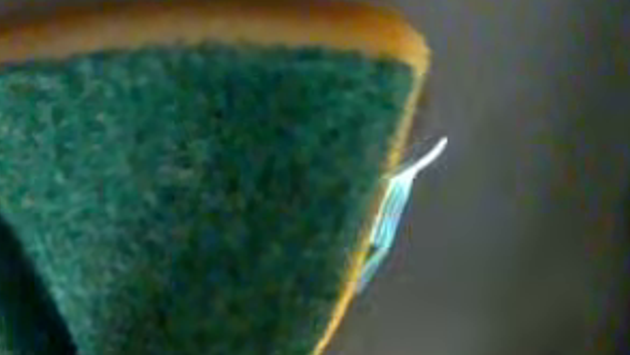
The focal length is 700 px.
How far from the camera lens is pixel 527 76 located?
83 millimetres

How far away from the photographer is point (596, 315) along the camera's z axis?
9.5 centimetres

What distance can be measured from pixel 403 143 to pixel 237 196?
21mm

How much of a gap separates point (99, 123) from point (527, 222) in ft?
0.171

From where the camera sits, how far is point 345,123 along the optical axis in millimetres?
80

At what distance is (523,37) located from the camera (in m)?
0.081

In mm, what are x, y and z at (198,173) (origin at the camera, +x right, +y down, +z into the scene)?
(-13, 0, 79)

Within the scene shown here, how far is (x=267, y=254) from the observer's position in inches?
3.29

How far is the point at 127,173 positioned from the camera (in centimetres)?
7.7

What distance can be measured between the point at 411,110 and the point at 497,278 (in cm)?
2.5

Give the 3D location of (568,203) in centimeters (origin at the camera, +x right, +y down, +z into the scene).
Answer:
(2.9, 0.3, 8.9)

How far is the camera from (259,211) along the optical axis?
0.082 m

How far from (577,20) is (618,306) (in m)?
0.037

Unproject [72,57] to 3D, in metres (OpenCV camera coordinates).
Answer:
(-0.027, -0.013, 0.074)

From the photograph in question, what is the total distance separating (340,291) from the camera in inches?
3.51

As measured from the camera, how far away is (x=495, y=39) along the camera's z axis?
0.081 m
